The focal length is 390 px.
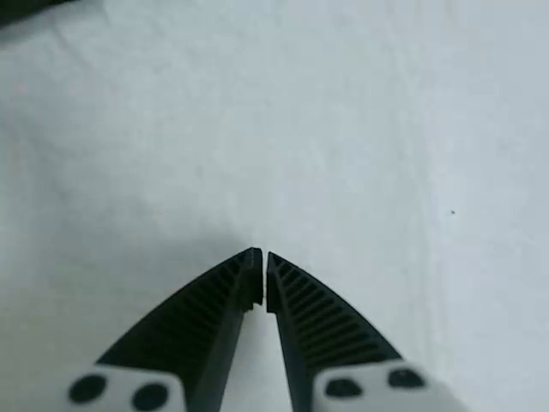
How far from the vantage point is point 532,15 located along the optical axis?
198mm

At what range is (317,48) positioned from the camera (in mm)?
180

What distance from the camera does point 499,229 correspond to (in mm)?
191

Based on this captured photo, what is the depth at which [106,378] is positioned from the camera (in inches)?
2.93

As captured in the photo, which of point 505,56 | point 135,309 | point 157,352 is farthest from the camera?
point 505,56

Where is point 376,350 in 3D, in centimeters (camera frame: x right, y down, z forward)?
(2.4, 3.4, 8.8)

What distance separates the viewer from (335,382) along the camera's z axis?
0.077 m

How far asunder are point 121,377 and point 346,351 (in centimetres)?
4.7

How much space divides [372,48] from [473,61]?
0.053 metres

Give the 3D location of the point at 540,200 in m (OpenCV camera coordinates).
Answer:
(0.135, 0.000, 0.195)

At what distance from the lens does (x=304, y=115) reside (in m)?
0.177

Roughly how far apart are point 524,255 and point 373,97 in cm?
10.8

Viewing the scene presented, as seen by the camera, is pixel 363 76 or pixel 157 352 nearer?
pixel 157 352

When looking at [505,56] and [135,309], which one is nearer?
[135,309]

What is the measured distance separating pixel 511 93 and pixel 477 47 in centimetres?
2.9

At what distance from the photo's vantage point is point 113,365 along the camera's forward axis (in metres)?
0.081

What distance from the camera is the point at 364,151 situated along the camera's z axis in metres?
0.180

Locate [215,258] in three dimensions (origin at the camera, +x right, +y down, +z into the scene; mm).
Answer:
(-23, 25, 166)

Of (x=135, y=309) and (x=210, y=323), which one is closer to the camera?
(x=210, y=323)

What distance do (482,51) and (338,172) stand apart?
97 millimetres

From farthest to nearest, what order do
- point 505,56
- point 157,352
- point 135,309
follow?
point 505,56
point 135,309
point 157,352

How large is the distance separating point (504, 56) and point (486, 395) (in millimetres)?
165

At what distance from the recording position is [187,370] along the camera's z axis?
81 mm
